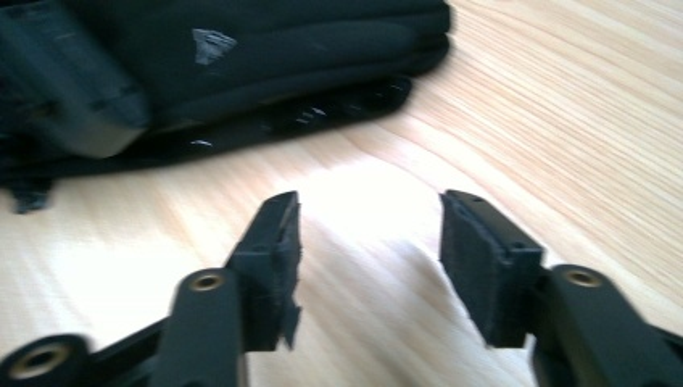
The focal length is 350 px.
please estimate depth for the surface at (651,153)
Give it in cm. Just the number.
13.5
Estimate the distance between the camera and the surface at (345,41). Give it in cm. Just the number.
13.4
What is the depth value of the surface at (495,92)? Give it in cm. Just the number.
15.2
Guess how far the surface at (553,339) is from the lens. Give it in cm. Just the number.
6.4
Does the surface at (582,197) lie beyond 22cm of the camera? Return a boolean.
false
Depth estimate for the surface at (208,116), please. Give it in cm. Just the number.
13.1
